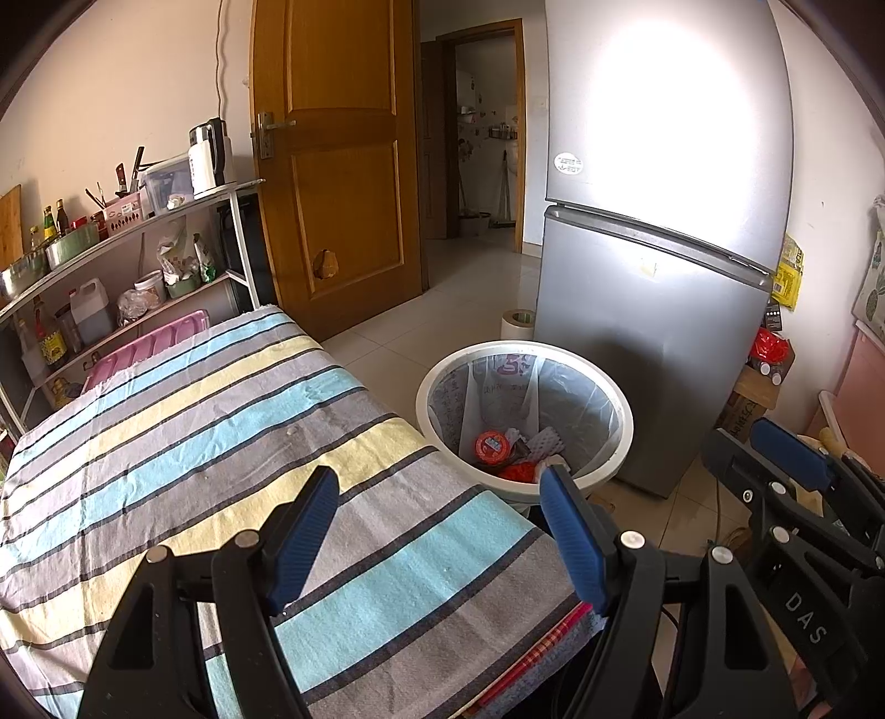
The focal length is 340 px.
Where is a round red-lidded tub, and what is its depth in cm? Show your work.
Pixel: (491, 447)
Edge pixels: (474, 448), (512, 448)
Size in pixels = 512 - 474 = 38 px
True size ≈ 5.3 cm
Distance = focal length * true size / size in pixels = 340 * 5.3 / 38 = 47.4 cm
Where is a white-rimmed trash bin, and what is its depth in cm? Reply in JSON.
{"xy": [520, 347], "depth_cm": 45.3}
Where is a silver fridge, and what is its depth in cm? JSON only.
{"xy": [664, 277], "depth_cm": 49.5}
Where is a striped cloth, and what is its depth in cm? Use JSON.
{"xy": [222, 421], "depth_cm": 28.4}
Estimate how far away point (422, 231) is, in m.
1.599
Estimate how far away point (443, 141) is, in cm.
236.9
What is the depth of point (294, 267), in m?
1.182
